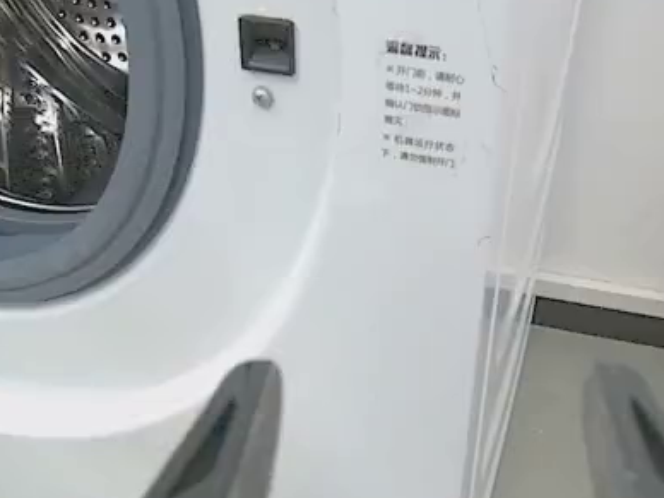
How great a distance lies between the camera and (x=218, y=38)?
0.36 metres

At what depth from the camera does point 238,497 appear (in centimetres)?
9.1

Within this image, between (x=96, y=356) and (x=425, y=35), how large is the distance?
0.28 meters

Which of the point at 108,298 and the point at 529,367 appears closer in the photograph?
the point at 108,298

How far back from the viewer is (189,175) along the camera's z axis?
1.316 feet

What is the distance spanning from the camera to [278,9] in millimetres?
343

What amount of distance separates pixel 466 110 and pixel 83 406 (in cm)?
30.6

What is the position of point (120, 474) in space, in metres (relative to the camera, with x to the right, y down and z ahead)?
(-0.125, 0.134, 0.505)

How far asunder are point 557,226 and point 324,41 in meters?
0.63

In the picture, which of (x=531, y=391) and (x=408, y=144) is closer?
(x=408, y=144)

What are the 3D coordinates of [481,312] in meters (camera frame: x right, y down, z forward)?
(0.065, 0.027, 0.361)

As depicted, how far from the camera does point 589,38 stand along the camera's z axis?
2.623ft

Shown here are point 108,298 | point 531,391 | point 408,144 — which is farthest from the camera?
point 531,391

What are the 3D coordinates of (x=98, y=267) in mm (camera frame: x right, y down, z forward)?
(-118, 10, 447)

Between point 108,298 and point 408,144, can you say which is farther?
point 108,298

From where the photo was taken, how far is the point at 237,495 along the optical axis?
0.298 feet

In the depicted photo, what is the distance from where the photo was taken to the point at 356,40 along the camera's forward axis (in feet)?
1.04

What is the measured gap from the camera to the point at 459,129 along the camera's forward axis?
12.58 inches

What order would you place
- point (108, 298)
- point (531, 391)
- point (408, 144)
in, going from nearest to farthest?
point (408, 144) < point (108, 298) < point (531, 391)

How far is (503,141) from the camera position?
0.33 metres

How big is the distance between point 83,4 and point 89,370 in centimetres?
40.9

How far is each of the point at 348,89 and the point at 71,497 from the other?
0.35m

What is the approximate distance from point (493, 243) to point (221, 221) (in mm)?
132
